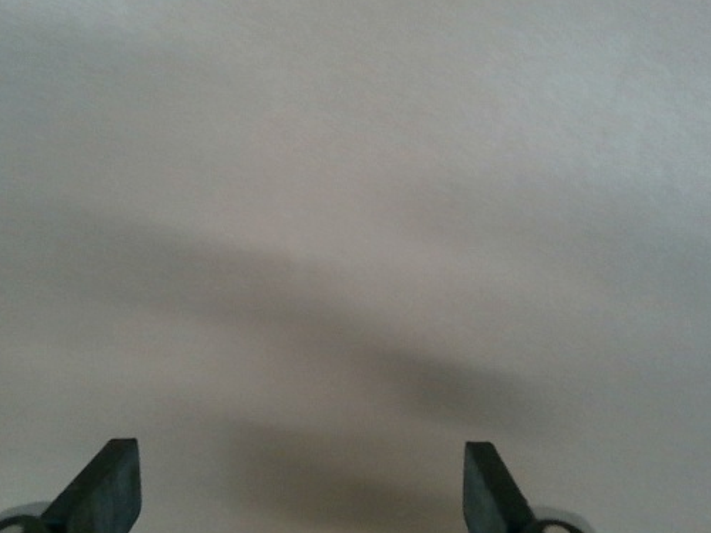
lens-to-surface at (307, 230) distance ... 262 millimeters
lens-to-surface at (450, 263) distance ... 269 millimeters
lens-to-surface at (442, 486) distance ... 310 millimeters
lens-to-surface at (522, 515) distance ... 118 millimeters
